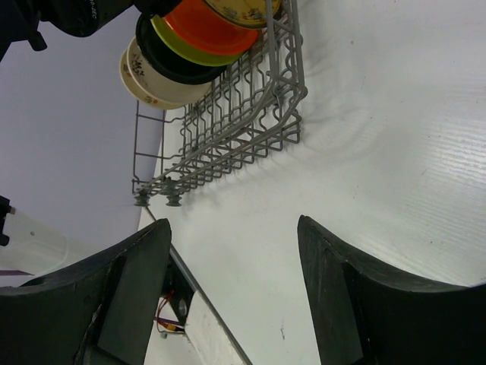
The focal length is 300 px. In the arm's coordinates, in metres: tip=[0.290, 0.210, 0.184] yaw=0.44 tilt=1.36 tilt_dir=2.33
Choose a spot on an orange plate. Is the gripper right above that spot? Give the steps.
Orange plate: pixel (193, 20)
Where the gripper would land: (402, 241)
Error right in the image ≈ -0.163 m
Error up in the image ≈ 0.295 m
Image right, in the arm's axes = (cos(yaw), sin(yaw)) = (cos(0.44), sin(0.44)) = (0.905, 0.426)
Image up, in the arm's axes = (-sin(yaw), cos(yaw)) = (-0.426, 0.905)
Move = error right × image right + error up × image up = -0.163 × (0.905, 0.426) + 0.295 × (-0.426, 0.905) = (-0.273, 0.198) m
New position = tip + move = (0.290, 0.210) + (-0.273, 0.198) = (0.017, 0.408) m
Distance to move = √((-0.273)² + 0.198²) = 0.337 m
Lined up (within 0.02 m)? 0.337 ≥ 0.02, so no
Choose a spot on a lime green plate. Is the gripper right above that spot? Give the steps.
Lime green plate: pixel (176, 43)
Where the gripper would land: (402, 241)
Error right in the image ≈ -0.192 m
Error up in the image ≈ 0.277 m
Image right, in the arm's axes = (cos(yaw), sin(yaw)) = (cos(0.44), sin(0.44)) = (0.905, 0.426)
Image up, in the arm's axes = (-sin(yaw), cos(yaw)) = (-0.426, 0.905)
Move = error right × image right + error up × image up = -0.192 × (0.905, 0.426) + 0.277 × (-0.426, 0.905) = (-0.292, 0.169) m
New position = tip + move = (0.290, 0.210) + (-0.292, 0.169) = (-0.002, 0.379) m
Distance to move = √((-0.292)² + 0.169²) = 0.337 m
Lined up (within 0.02 m)? 0.337 ≥ 0.02, so no
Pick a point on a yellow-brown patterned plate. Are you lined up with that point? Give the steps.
Yellow-brown patterned plate: pixel (244, 13)
Where the gripper would land: (402, 241)
Error right in the image ≈ -0.105 m
Error up in the image ≈ 0.280 m
Image right, in the arm's axes = (cos(yaw), sin(yaw)) = (cos(0.44), sin(0.44)) = (0.905, 0.426)
Image up, in the arm's axes = (-sin(yaw), cos(yaw)) = (-0.426, 0.905)
Move = error right × image right + error up × image up = -0.105 × (0.905, 0.426) + 0.280 × (-0.426, 0.905) = (-0.214, 0.209) m
New position = tip + move = (0.290, 0.210) + (-0.214, 0.209) = (0.076, 0.419) m
Distance to move = √((-0.214)² + 0.209²) = 0.299 m
Lined up (within 0.02 m)? 0.299 ≥ 0.02, so no
